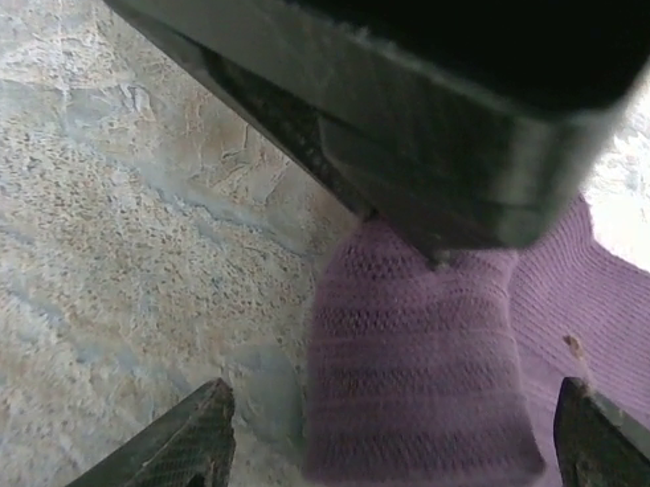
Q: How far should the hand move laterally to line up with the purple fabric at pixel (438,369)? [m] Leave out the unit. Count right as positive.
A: +0.008
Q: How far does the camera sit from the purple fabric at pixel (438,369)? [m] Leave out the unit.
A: 0.092
